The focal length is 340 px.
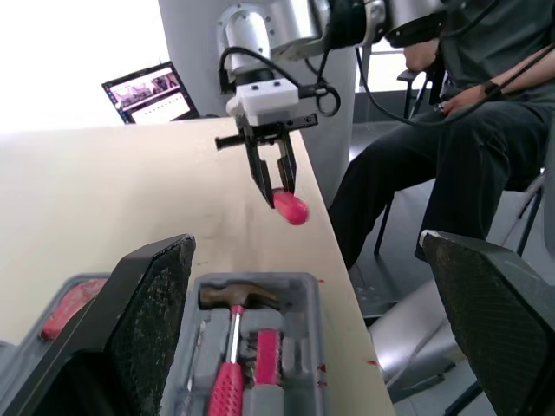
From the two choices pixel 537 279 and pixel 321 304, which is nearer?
pixel 537 279

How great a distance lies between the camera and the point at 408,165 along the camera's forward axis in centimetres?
96.6

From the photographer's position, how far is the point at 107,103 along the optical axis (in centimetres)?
96.0

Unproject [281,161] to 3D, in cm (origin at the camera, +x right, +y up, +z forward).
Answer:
(0.2, 4.9, 35.8)

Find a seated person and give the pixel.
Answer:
[452, 129]

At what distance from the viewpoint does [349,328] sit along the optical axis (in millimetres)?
295

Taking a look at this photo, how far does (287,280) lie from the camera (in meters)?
0.314

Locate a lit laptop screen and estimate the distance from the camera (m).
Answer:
(152, 91), 1.028 m

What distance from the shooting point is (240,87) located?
0.990 ft

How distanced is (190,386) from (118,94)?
3.041 feet

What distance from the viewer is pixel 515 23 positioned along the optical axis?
3.194 feet

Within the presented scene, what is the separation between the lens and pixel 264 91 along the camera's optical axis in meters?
0.285

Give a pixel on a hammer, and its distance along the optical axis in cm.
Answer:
(231, 329), 27.6 cm

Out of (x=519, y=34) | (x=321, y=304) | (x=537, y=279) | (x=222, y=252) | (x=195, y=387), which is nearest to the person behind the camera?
(x=537, y=279)

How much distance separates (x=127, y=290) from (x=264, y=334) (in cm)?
22.0

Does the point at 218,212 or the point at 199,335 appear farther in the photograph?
the point at 218,212

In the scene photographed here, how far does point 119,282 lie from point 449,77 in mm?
1256

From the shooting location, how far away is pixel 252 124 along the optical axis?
305mm

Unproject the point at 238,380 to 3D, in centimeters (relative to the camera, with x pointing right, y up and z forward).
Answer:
(-2.9, -12.2, 24.2)

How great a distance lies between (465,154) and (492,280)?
0.863m
